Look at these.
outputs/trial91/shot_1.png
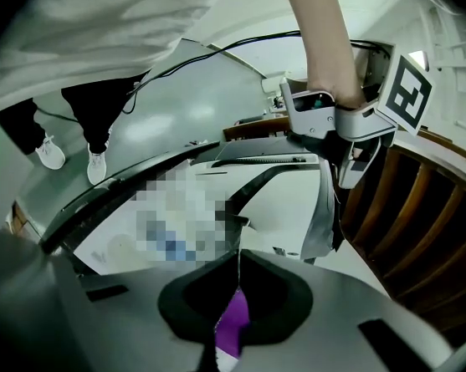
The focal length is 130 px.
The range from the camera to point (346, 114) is 8.4 cm.
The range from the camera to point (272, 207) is 44.9 cm.
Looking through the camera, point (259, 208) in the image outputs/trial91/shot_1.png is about 46.9 cm away.
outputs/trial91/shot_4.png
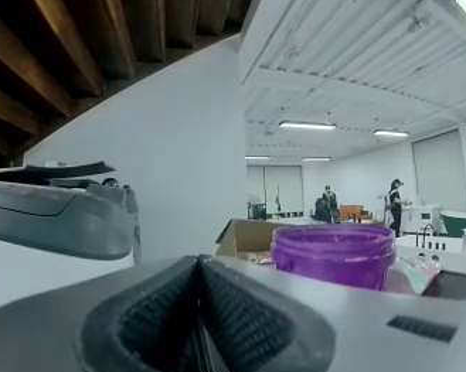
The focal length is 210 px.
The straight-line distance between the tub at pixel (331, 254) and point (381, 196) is 584.1 cm.
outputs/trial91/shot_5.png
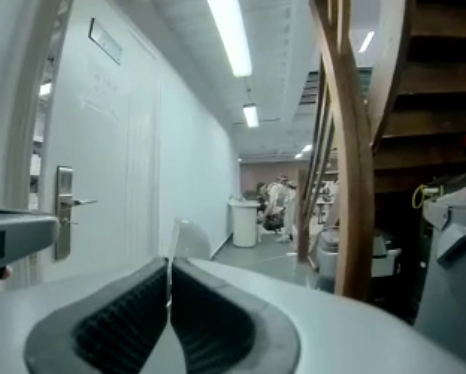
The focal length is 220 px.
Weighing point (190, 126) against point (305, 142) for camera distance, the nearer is point (190, 126).
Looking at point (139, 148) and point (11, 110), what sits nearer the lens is point (11, 110).
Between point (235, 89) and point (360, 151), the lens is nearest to point (360, 151).
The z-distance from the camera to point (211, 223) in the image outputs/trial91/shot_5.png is 304.5 cm.
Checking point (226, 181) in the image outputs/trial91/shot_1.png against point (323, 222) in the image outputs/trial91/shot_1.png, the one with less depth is point (323, 222) in the image outputs/trial91/shot_1.png.
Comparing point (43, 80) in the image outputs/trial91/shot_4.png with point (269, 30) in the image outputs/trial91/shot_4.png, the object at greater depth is point (269, 30) in the image outputs/trial91/shot_4.png.
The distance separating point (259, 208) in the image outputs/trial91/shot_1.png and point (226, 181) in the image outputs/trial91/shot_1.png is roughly 20.1 cm.
